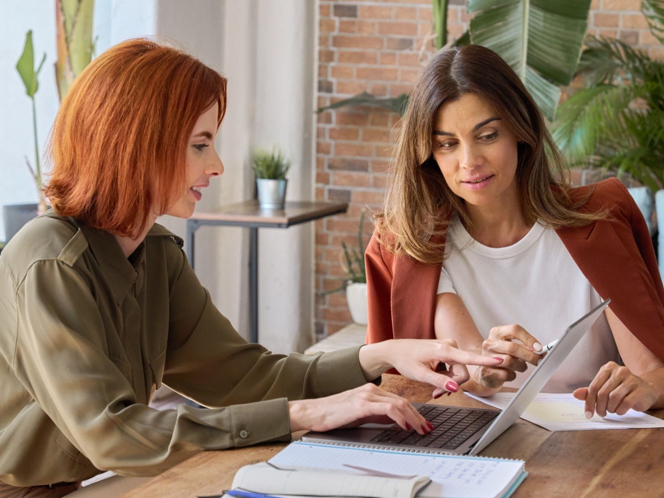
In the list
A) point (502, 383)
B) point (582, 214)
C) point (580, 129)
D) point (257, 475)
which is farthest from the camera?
point (580, 129)

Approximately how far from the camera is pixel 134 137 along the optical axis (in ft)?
4.97

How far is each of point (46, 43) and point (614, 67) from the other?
3.02m

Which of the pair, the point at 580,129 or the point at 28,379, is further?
the point at 580,129

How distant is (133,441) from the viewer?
131 centimetres

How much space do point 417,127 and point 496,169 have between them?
19 centimetres

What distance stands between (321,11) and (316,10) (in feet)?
0.09

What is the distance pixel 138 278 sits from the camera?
5.32 ft

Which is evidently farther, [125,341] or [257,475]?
[125,341]

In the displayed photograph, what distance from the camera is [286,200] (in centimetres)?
505

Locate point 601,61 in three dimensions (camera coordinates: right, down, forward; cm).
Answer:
(122, -85, 456)

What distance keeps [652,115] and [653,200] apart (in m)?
0.38

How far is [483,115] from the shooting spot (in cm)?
207

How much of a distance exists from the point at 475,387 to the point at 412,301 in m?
0.43

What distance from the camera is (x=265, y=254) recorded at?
5.22 m

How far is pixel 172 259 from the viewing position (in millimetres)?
1767

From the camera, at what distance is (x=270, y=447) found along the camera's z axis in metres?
1.39

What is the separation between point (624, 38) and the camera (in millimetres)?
4992

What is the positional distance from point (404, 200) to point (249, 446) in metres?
0.92

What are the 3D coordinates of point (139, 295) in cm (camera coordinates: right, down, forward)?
(-31, 8, 163)

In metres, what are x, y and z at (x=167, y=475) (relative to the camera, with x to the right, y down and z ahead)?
(-0.21, 0.29, 1.27)

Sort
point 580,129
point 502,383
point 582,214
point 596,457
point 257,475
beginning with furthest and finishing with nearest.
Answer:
point 580,129 > point 582,214 > point 502,383 > point 596,457 > point 257,475

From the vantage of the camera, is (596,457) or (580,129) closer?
(596,457)
